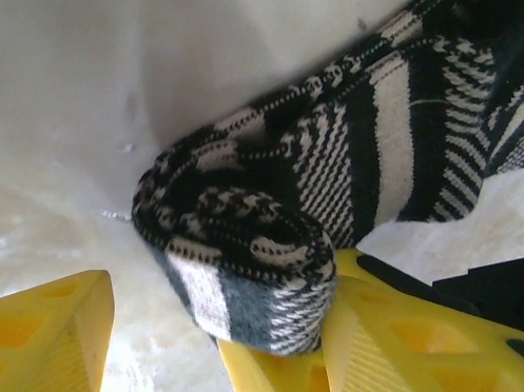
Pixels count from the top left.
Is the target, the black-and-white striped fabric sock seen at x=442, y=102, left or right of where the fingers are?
Right
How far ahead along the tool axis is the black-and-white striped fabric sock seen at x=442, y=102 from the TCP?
Around 0.037 metres
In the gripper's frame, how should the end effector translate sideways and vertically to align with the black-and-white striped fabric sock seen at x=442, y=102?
0.061 metres right / 0.032 metres up
